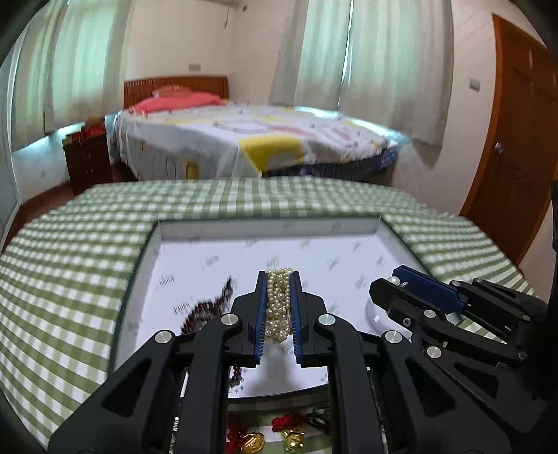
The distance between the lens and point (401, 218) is 0.384 metres.
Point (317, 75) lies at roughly 1.496 metres from the camera.
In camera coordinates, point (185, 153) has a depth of 0.621 metres.
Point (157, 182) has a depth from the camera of 0.441 metres.
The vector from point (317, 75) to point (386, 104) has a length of 0.655 metres.
